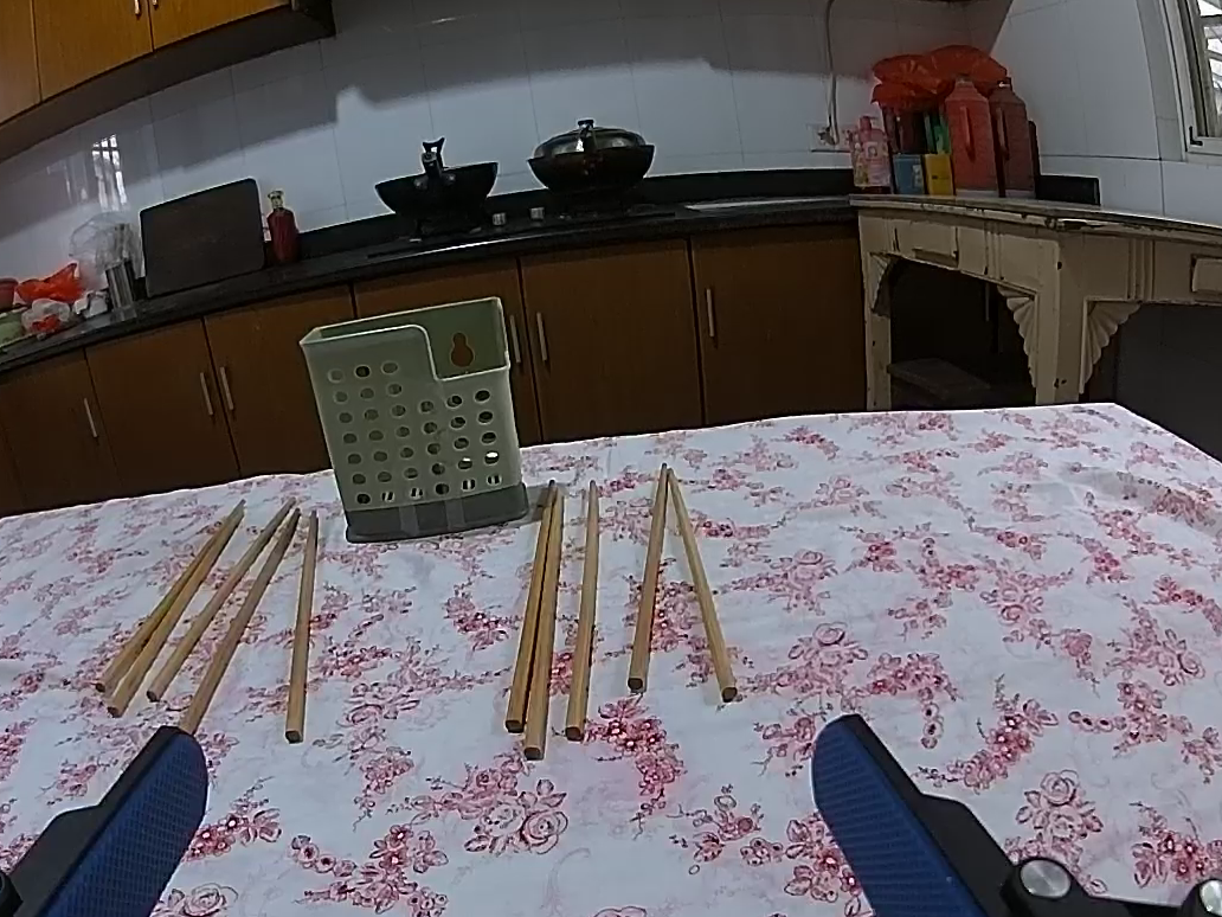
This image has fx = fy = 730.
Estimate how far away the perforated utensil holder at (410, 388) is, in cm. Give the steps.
Real size ≈ 12.5 cm
Edge pixels: (326, 439), (513, 408)
Size in pixels = √((513 - 326)² + (439 - 408)²) = 190 px
Distance from the camera = focal length × real size / size in pixels = 730 × 12.5 / 190 = 48.0 cm
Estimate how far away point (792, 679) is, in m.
0.303
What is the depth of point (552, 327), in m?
1.587
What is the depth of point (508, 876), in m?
0.233
